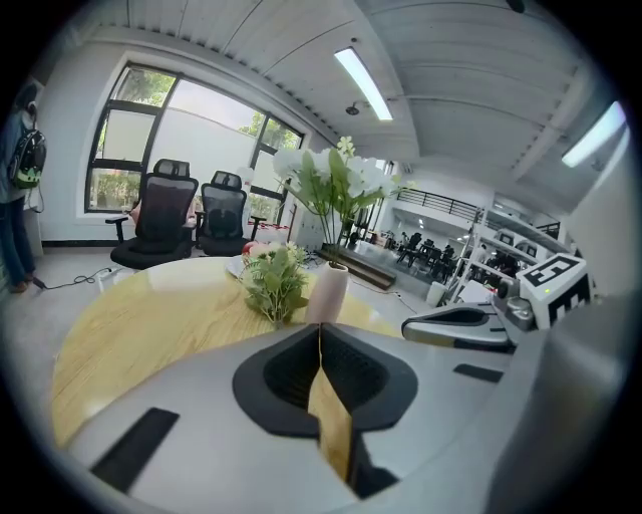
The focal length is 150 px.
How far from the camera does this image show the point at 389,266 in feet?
10.567

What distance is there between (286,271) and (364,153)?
399.1 cm

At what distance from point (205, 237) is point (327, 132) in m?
3.231

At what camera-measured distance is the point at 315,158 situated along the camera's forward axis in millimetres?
190

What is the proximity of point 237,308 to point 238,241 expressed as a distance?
139.2cm

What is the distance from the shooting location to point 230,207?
4.896ft

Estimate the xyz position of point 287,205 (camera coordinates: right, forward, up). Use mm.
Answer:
(-681, 3124, 1022)

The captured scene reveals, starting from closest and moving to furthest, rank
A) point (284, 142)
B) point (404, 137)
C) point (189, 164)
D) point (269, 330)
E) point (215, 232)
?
point (269, 330) < point (189, 164) < point (215, 232) < point (404, 137) < point (284, 142)

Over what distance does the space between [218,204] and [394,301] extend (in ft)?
8.973

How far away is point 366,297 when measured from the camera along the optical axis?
2.099 metres

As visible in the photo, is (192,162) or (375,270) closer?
(192,162)

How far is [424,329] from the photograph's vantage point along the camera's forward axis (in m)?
0.112

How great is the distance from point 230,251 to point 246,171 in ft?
4.609

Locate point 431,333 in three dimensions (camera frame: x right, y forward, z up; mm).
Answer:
(97, 103, -70)

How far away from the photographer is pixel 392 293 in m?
2.473

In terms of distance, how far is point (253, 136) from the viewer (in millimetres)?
2167

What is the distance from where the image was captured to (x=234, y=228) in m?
1.550

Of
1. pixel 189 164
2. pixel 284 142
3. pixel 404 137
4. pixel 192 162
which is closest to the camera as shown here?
pixel 189 164

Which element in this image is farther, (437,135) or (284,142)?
(284,142)

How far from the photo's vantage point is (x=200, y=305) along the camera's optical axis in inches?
8.31

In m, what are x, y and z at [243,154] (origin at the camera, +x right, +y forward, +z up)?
(-1.313, 2.186, 1.713)

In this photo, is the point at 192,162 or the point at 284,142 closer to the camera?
the point at 192,162

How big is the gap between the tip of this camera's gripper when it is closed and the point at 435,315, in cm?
11.0

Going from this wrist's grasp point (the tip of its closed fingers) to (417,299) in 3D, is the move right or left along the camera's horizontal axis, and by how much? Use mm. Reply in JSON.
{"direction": "right", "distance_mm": 1826}

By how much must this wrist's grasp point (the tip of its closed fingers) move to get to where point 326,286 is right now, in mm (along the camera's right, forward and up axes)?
(4, 129, -1)

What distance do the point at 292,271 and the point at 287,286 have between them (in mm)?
27

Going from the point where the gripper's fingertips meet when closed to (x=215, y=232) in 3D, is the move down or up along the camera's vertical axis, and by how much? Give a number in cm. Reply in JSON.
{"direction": "up", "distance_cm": 27.2}
